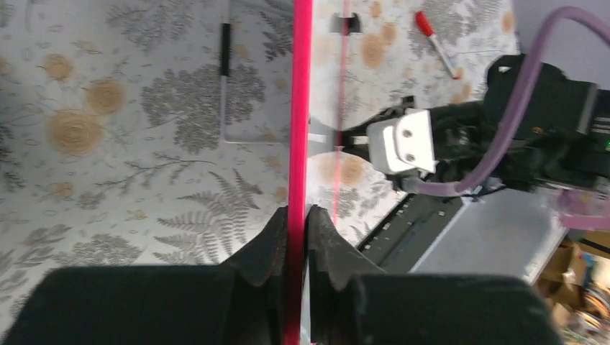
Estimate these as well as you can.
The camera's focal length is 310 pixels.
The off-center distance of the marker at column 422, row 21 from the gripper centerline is 179 millimetres to the right.
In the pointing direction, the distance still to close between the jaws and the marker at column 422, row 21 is 399 millimetres.
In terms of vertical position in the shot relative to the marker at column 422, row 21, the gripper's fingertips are further down.
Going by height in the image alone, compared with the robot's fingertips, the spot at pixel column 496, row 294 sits lower.
